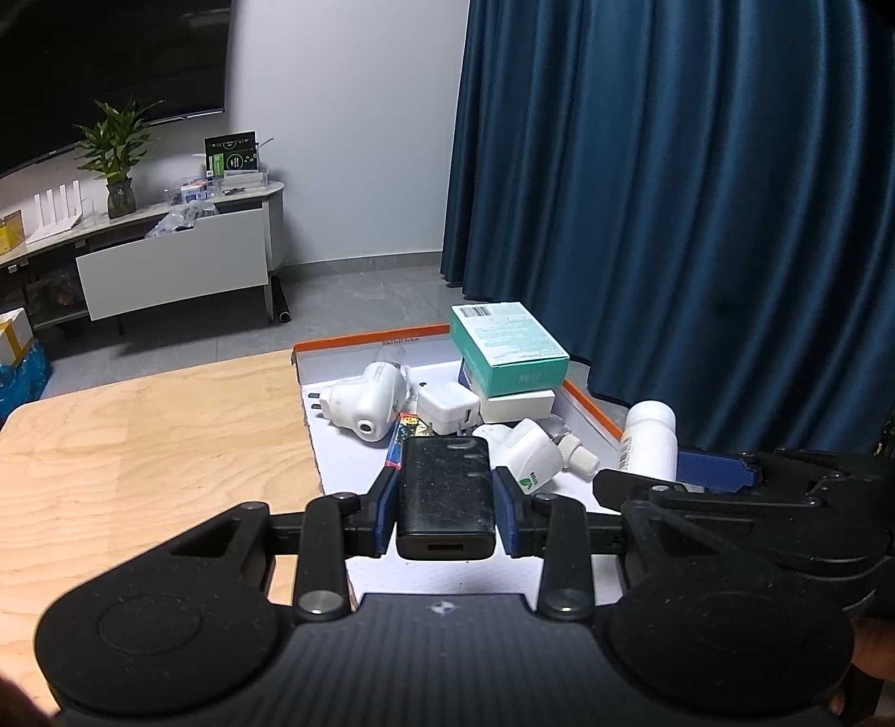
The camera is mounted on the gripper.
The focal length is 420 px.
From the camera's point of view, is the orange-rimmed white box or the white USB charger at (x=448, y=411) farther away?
orange-rimmed white box

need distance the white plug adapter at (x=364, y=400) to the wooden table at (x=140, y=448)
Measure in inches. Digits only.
8.6

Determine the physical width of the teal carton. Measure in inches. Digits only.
3.0

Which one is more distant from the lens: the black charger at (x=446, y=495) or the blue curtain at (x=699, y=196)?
blue curtain

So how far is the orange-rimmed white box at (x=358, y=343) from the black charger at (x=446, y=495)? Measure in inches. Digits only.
11.4

